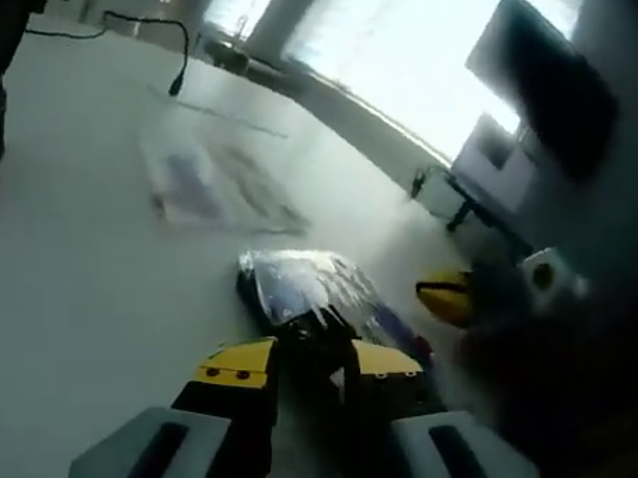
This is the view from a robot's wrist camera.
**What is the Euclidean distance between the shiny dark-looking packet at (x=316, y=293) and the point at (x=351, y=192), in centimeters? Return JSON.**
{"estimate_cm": 37.1}

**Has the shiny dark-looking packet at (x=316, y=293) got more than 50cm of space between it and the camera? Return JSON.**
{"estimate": false}

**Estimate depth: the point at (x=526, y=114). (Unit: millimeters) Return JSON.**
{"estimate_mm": 720}

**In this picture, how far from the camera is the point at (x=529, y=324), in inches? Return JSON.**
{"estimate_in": 9.5}

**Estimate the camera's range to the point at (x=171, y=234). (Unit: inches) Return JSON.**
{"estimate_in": 7.8}

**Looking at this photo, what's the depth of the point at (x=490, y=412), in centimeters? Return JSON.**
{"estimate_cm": 22.1}

